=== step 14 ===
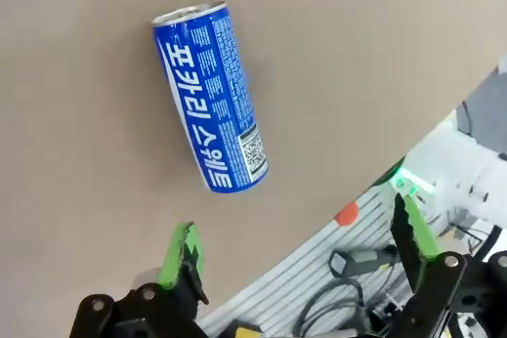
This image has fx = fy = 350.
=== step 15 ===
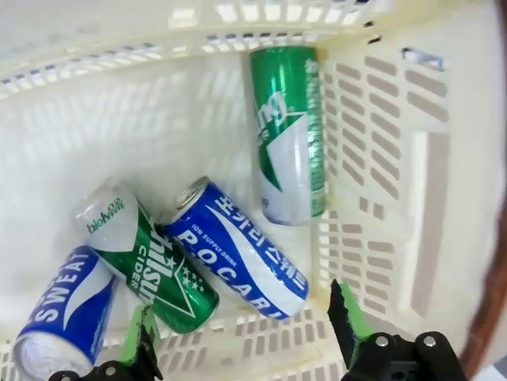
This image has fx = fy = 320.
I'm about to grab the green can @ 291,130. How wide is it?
Around 0.049 metres
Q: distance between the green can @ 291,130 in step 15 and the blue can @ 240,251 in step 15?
Around 0.094 metres
